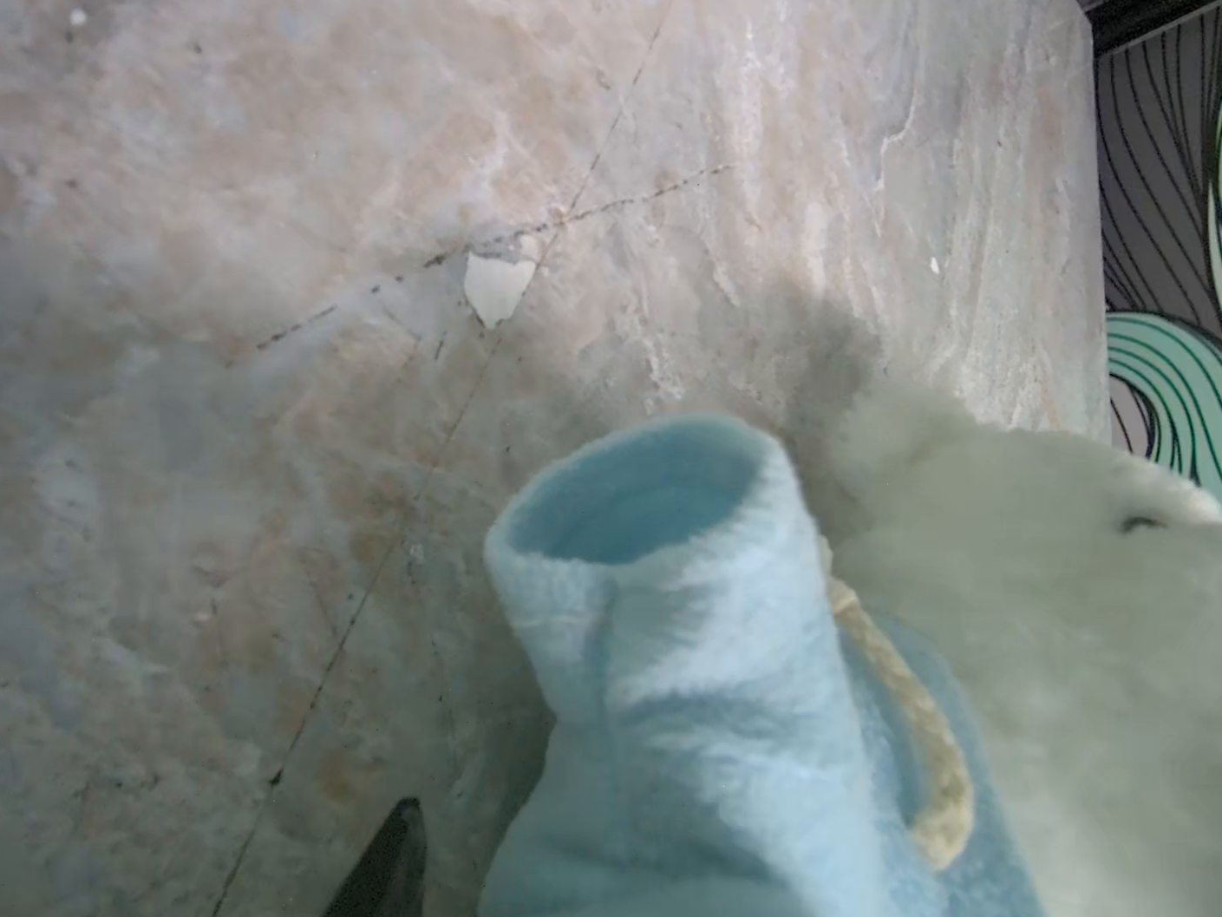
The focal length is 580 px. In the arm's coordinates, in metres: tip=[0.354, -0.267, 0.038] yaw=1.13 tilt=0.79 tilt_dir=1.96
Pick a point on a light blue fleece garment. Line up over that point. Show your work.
Light blue fleece garment: pixel (708, 859)
Going straight down, the gripper lands at: (442, 769)
Offset right in the image: about 0.007 m
Offset up in the image: about 0.007 m, ignoring height (the point only appears below the landing spot because of the viewpoint)
Image right, in the arm's axes = (cos(yaw), sin(yaw)) = (cos(1.13), sin(1.13)) = (0.427, 0.904)
Image up, in the arm's axes = (-sin(yaw), cos(yaw)) = (-0.904, 0.427)
Move = offset right * image right + offset up * image up = 0.007 * (0.427, 0.904) + 0.007 * (-0.904, 0.427) = (-0.003, 0.009) m
New position = tip + move = (0.354, -0.267) + (-0.003, 0.009) = (0.351, -0.258) m
Length of the move = sqrt((-0.003)^2 + 0.009^2) = 0.009 m
Lined up before moving (within 0.02 m)? 0.009 < 0.02, so yes
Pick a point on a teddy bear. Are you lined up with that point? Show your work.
Teddy bear: pixel (1159, 642)
Going straight down, the gripper lands at: (442, 769)
Offset right in the image: about 0.110 m
Offset up in the image: about 0.024 m
Image right, in the arm's axes = (cos(yaw), sin(yaw)) = (cos(1.13), sin(1.13)) = (0.427, 0.904)
Image up, in the arm's axes = (-sin(yaw), cos(yaw)) = (-0.904, 0.427)
Move = offset right * image right + offset up * image up = 0.110 * (0.427, 0.904) + 0.024 * (-0.904, 0.427) = (0.025, 0.110) m
New position = tip + move = (0.354, -0.267) + (0.025, 0.110) = (0.379, -0.157) m
Length of the move = sqrt(0.025^2 + 0.110^2) = 0.113 m
Lined up (within 0.02 m)? 0.113 >= 0.02, so no
